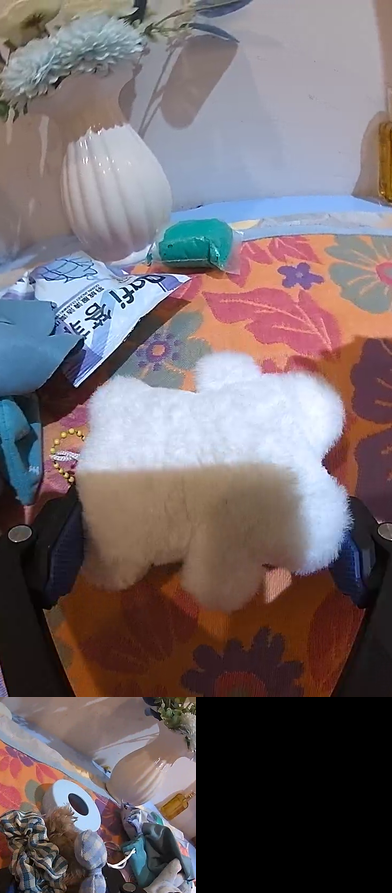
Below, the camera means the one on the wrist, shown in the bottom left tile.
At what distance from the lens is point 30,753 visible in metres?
0.209

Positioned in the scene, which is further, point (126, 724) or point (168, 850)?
point (126, 724)

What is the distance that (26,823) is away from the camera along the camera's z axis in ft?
0.296

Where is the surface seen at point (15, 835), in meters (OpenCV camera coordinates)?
(-0.047, 0.023, 0.089)

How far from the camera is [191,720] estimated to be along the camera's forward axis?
0.225 meters

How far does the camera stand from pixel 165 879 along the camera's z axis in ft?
0.470

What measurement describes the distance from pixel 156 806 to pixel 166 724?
361 millimetres

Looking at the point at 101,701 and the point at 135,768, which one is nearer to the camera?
the point at 135,768

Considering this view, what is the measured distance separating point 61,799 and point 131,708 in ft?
0.950

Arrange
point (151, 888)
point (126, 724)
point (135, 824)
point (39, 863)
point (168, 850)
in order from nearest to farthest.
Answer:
1. point (39, 863)
2. point (151, 888)
3. point (168, 850)
4. point (135, 824)
5. point (126, 724)

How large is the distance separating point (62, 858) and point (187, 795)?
548 millimetres

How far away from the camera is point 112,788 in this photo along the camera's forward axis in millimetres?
320

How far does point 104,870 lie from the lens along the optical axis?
9.3 cm

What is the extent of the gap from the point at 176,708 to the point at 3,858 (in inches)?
12.33

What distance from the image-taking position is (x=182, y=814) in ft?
2.048

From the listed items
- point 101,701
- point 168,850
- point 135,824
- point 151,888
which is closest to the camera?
point 151,888

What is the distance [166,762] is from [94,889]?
10.39 inches

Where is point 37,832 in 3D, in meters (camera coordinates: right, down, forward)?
(-0.033, 0.021, 0.090)

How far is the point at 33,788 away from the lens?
170mm

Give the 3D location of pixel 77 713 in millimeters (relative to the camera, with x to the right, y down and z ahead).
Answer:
(-34, -171, 333)

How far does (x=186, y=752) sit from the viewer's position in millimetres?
265

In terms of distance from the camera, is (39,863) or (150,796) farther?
(150,796)

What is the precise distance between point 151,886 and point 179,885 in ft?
0.126
